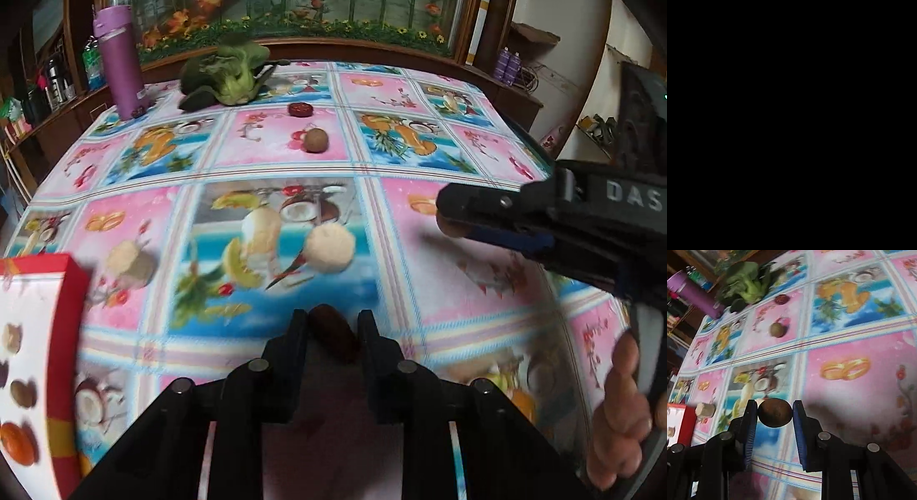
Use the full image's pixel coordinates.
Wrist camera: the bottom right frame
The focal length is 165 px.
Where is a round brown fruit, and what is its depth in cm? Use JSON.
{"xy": [775, 412], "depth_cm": 11.8}
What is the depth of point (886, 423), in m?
0.102
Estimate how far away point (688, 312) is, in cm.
144.4
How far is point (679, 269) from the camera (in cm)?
120.1
